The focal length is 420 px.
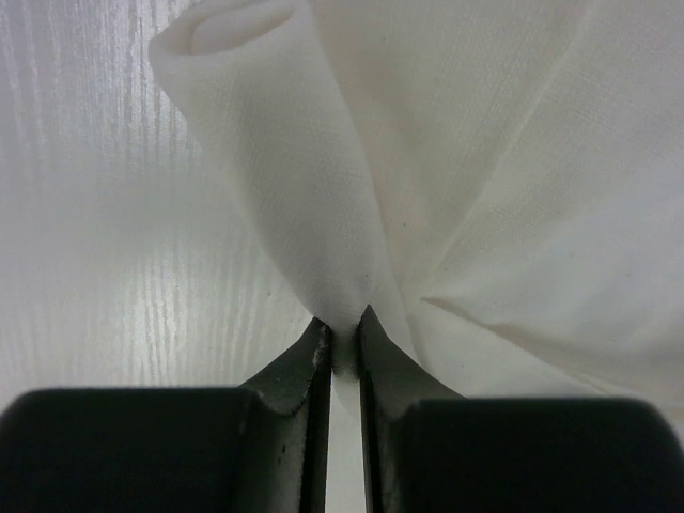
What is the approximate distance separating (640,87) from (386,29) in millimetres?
82

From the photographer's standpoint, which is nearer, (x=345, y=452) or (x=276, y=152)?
(x=276, y=152)

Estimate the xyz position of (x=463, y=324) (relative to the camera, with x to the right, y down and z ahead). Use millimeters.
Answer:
(50, 29, 183)

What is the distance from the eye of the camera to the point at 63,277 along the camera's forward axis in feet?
0.466

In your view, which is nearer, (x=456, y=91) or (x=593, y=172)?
(x=456, y=91)

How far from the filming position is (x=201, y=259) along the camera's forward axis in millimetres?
144

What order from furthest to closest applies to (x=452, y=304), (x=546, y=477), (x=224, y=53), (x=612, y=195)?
(x=452, y=304) > (x=612, y=195) > (x=224, y=53) > (x=546, y=477)

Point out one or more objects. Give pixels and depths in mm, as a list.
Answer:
- loose tube (241, 32): 103 mm
- white napkin (481, 160): 137 mm

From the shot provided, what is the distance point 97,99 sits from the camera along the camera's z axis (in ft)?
0.354

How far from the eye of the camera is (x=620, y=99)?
129 millimetres

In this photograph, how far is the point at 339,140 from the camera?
0.409 feet

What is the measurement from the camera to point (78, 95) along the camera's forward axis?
10.7cm

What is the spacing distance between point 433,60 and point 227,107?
58 millimetres

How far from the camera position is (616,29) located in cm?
11.5

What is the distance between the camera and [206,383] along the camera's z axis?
18.8 cm

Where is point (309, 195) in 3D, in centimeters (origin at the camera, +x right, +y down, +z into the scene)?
(-1.2, -2.0, 13.2)

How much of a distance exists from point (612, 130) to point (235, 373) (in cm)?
17.2

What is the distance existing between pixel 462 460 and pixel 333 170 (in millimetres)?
106
